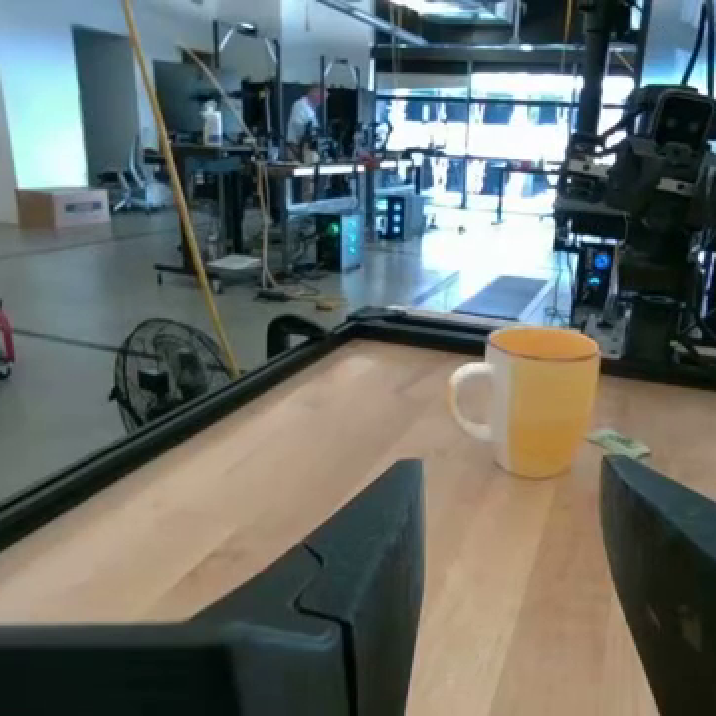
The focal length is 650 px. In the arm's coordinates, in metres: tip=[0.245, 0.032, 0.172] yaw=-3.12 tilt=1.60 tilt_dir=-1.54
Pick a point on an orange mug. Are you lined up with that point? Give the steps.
Orange mug: pixel (537, 400)
Spot straight below the gripper: below the image
Gap right in the image ≈ 0.059 m
Gap up in the image ≈ 0.342 m
Image right, in the arm's axes = (cos(yaw), sin(yaw)) = (cos(-3.12), sin(-3.12)) = (-1.000, -0.022)
Image up, in the arm's axes = (-sin(yaw), cos(yaw)) = (0.022, -1.000)
Move = gap right × image right + gap up × image up = 0.059 × (-1.000, -0.022) + 0.342 × (0.022, -1.000) = (-0.051, -0.343) m
New position = tip + move = (0.245, 0.032) + (-0.051, -0.343) = (0.194, -0.311) m
Length of the move = √((-0.051)² + (-0.343)²) = 0.347 m
Lined up (within 0.02 m)? 0.347 ≥ 0.02, so no
